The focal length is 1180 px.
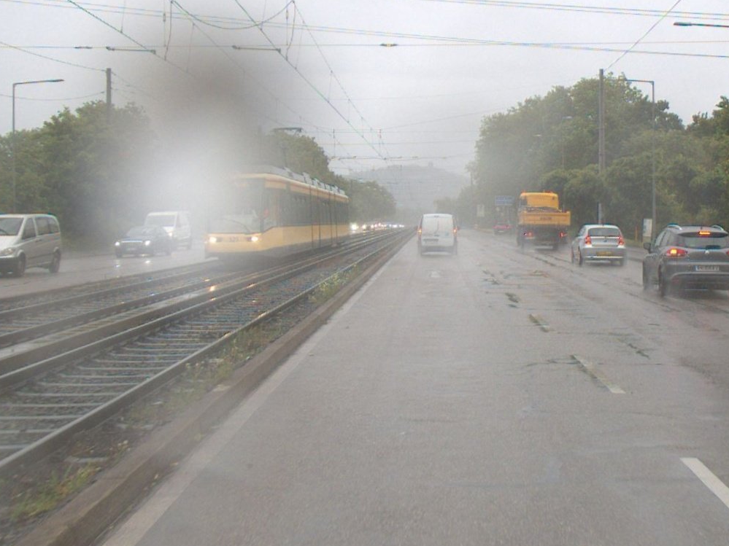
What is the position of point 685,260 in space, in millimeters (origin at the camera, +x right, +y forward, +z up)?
(6467, 23323, 233)

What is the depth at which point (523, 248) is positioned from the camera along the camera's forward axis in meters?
62.3

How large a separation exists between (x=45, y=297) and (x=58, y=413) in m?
14.7

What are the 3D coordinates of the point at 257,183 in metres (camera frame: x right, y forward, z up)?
(-3.68, 41.03, 2.96)

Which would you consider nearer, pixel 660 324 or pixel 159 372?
pixel 159 372

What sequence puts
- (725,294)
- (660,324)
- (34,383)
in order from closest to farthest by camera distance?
(34,383)
(660,324)
(725,294)

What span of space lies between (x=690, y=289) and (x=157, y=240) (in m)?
41.1

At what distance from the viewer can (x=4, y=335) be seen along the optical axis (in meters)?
18.3

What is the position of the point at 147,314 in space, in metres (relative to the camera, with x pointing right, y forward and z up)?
(-3.53, 19.66, -0.64)

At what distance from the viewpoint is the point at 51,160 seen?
7458 cm

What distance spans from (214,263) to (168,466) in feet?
119

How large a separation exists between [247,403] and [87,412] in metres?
1.65

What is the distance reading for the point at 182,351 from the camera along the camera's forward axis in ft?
52.4

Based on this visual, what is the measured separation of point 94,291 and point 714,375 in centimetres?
1875

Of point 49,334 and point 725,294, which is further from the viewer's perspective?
point 725,294

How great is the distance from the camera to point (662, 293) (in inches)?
928

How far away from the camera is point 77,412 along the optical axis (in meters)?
10.6

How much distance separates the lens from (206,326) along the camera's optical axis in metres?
18.9

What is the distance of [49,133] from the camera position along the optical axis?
7520 centimetres

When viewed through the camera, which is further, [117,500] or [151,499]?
[151,499]

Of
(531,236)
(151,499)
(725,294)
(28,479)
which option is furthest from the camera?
(531,236)

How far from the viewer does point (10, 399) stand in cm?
1149

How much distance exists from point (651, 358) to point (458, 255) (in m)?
36.8
